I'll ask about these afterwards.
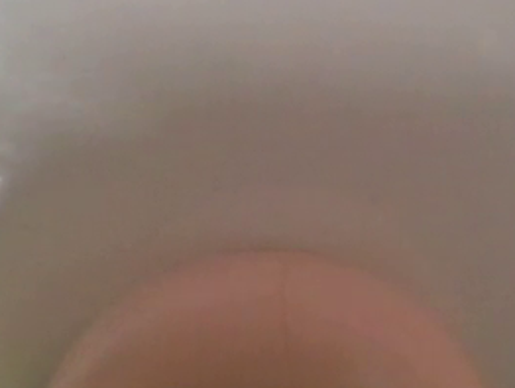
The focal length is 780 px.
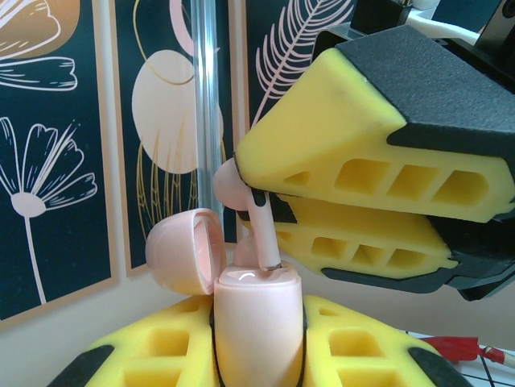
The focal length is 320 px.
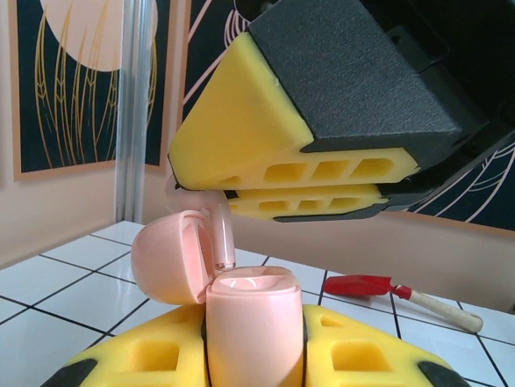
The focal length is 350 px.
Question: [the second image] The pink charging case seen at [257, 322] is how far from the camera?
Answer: It's about 66 mm away.

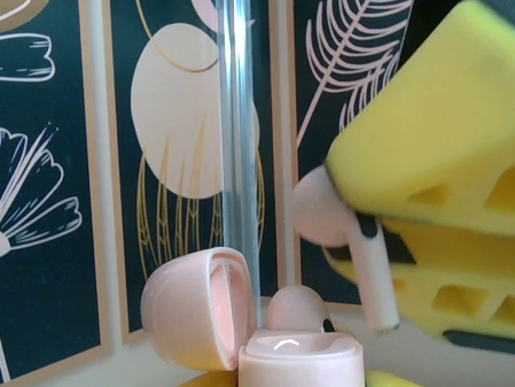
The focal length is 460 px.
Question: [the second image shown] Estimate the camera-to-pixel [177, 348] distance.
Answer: I'd estimate 70 mm.

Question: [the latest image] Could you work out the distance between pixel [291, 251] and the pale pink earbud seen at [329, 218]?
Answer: It's about 650 mm.

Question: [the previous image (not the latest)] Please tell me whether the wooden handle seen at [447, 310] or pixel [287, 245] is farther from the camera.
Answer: Pixel [287, 245].

